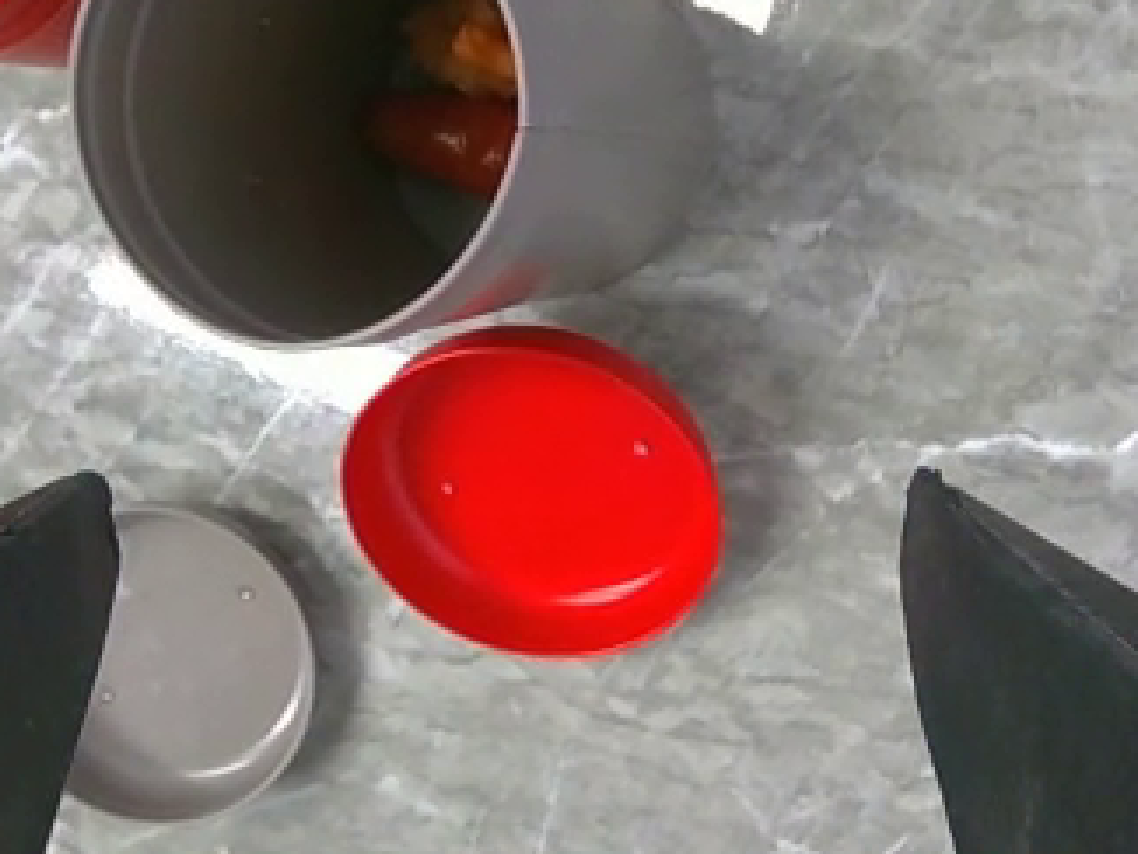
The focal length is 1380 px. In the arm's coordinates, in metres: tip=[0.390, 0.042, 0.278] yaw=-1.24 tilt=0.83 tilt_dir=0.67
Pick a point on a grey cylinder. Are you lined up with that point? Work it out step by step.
Grey cylinder: pixel (236, 40)
Where the gripper would land, going straight down: (862, 313)
Gap right in the picture ≈ -0.145 m
Gap up in the picture ≈ 0.074 m
Picture right, in the arm's axes = (cos(yaw), sin(yaw)) = (cos(-1.24), sin(-1.24)) = (0.325, -0.946)
Picture up, in the arm's axes = (-sin(yaw), cos(yaw)) = (0.946, 0.325)
Move = gap right * picture right + gap up * picture up = -0.145 * (0.325, -0.946) + 0.074 * (0.946, 0.325) = (0.023, 0.161) m
Target = tip + move = (0.390, 0.042) + (0.023, 0.161) = (0.413, 0.203) m
Distance to move = sqrt(0.023^2 + 0.161^2) = 0.163 m
Lined up (within 0.02 m)? 0.163 >= 0.02, so no
